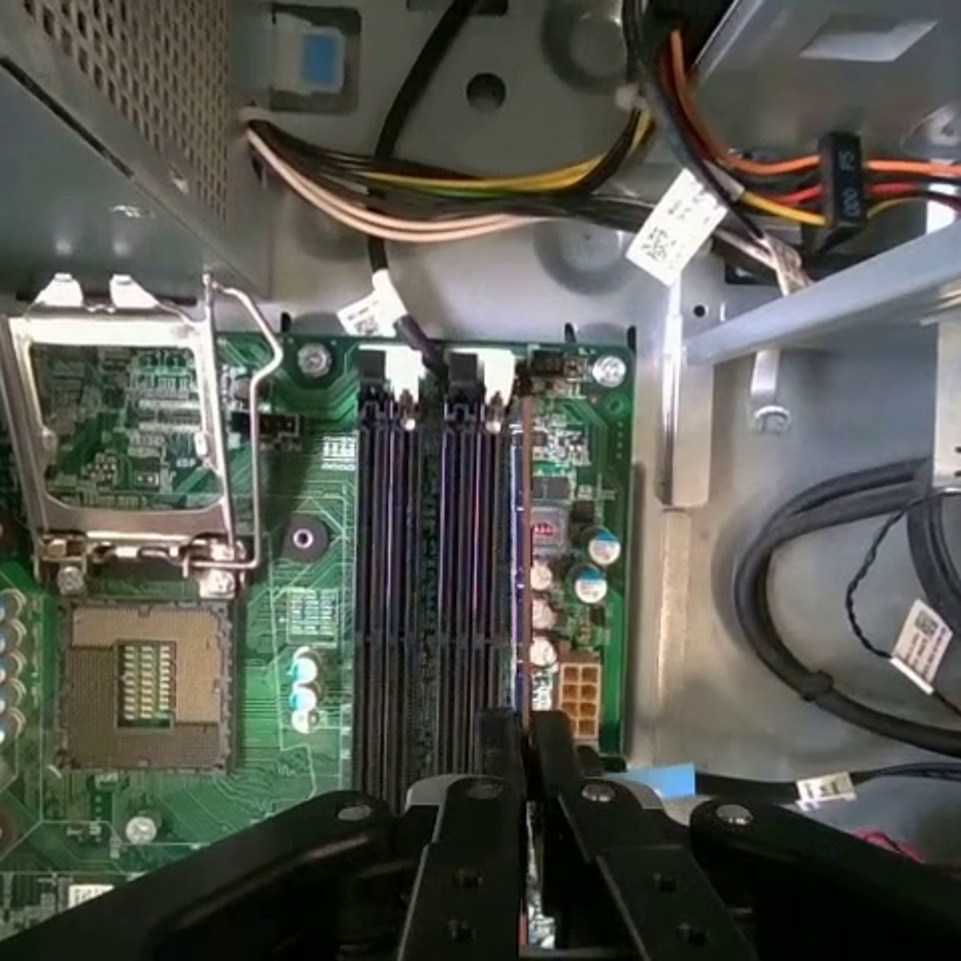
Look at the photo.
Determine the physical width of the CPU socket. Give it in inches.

roughly 1.6 inches

